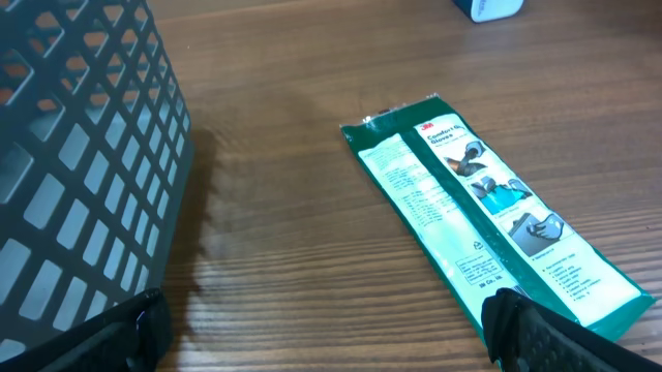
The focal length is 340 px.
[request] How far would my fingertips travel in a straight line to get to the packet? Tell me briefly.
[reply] Measured from the fingertips, the packet is 0.248 m away.
